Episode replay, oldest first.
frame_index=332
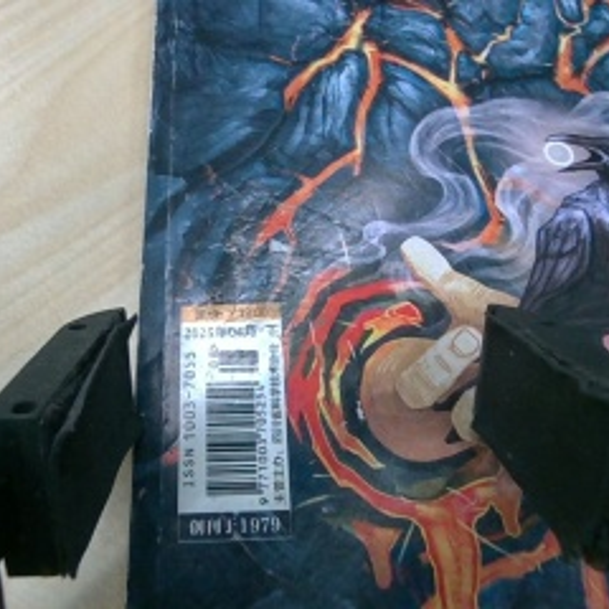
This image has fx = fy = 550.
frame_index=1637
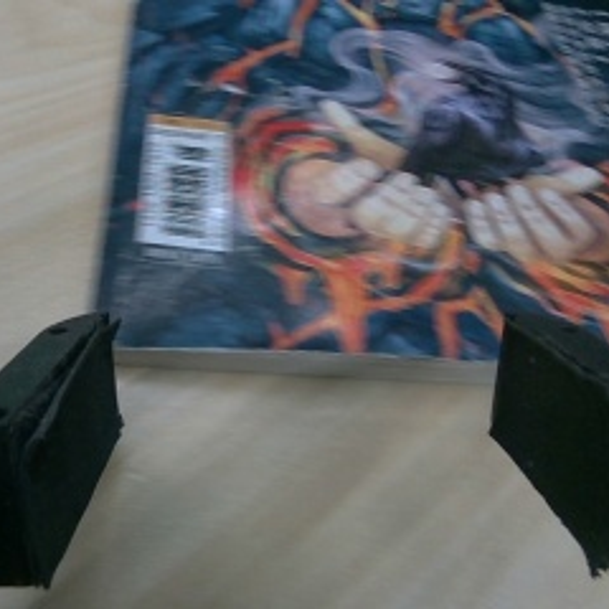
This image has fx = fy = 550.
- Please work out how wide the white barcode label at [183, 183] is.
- Around 0.021 meters, I'd say.
